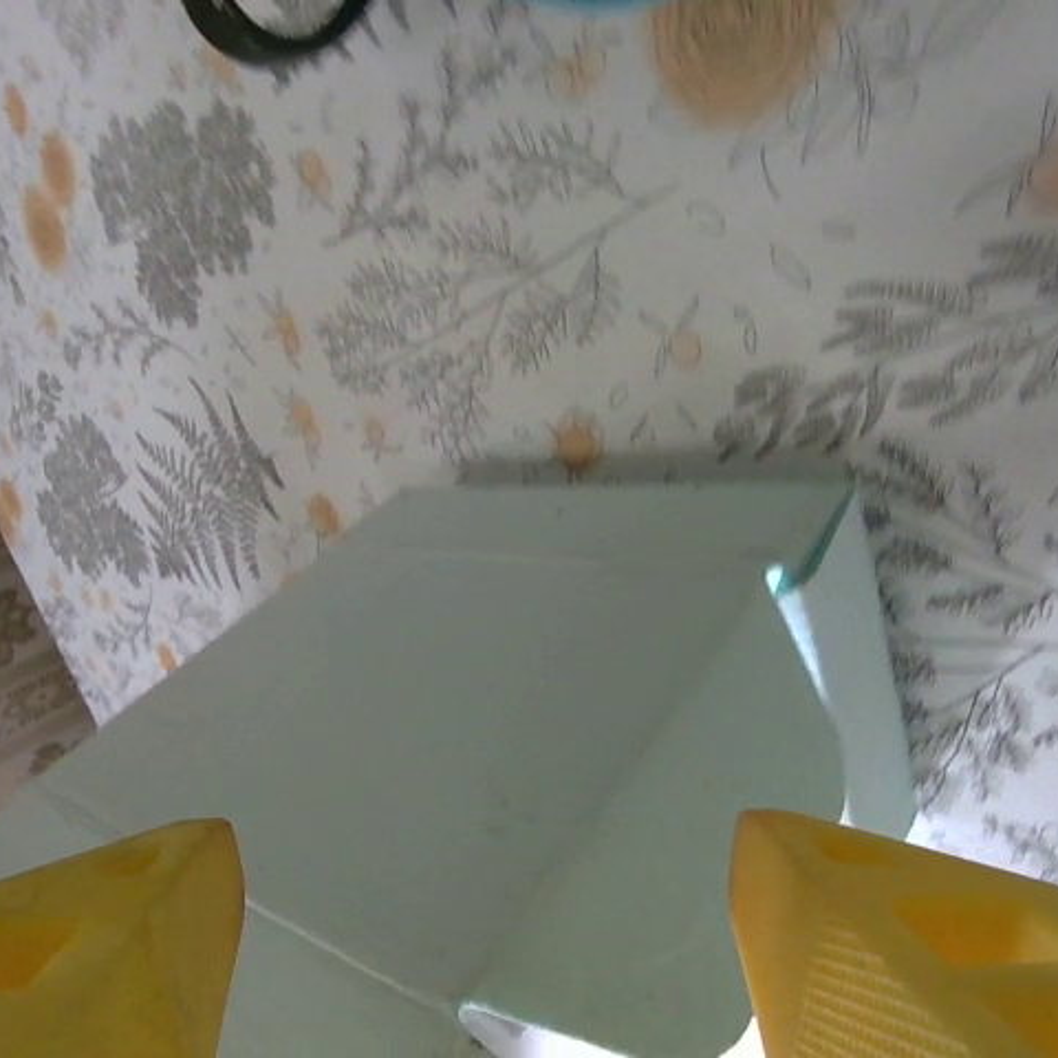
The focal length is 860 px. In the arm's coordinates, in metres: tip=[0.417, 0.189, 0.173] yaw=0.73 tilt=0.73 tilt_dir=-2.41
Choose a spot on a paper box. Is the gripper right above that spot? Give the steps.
Paper box: pixel (486, 739)
Where the gripper would land: (927, 459)
Error right in the image ≈ -0.044 m
Error up in the image ≈ -0.037 m
Image right, in the arm's axes = (cos(yaw), sin(yaw)) = (cos(0.73), sin(0.73)) = (0.745, 0.667)
Image up, in the arm's axes = (-sin(yaw), cos(yaw)) = (-0.667, 0.745)
Move = error right × image right + error up × image up = -0.044 × (0.745, 0.667) + (-0.037) × (-0.667, 0.745) = (-0.008, -0.057) m
Target = tip + move = (0.417, 0.189) + (-0.008, -0.057) = (0.409, 0.132) m
Length of the move = √((-0.008)² + (-0.057)²) = 0.058 m
Lined up (within 0.02 m)? 0.058 ≥ 0.02, so no
